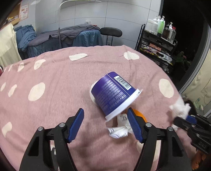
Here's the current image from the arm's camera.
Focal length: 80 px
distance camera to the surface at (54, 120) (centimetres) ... 12.7
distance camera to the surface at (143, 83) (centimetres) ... 21.0
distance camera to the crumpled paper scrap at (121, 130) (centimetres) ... 11.9
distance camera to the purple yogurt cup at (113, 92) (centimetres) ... 12.2
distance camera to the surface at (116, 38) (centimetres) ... 106.9
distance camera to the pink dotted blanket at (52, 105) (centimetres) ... 14.9
